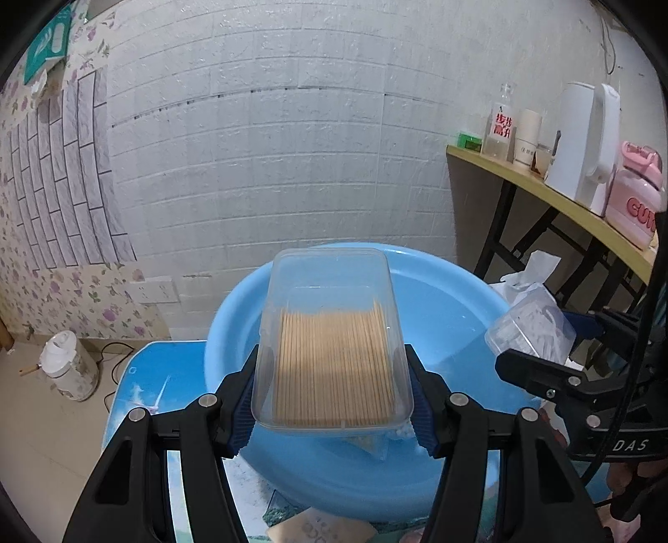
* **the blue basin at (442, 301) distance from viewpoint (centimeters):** 26
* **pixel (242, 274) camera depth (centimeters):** 70
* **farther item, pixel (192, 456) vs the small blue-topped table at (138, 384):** small blue-topped table at (138, 384)
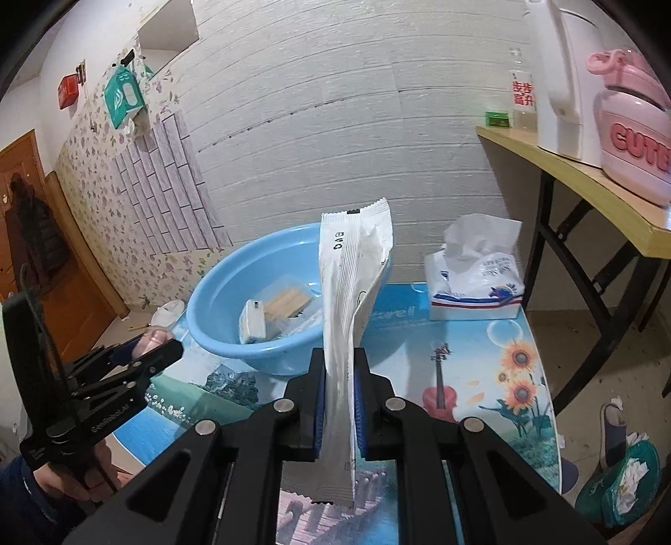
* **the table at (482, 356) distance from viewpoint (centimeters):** 25
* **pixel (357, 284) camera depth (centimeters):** 13
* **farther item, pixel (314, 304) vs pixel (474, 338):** pixel (314, 304)
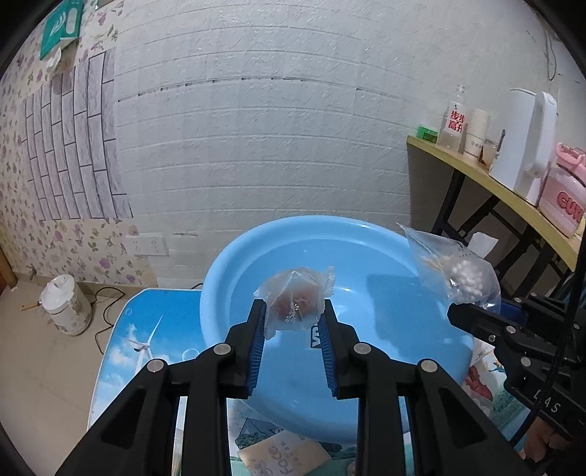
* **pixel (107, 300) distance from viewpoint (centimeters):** 80
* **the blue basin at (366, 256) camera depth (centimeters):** 29
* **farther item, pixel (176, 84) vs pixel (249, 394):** pixel (176, 84)
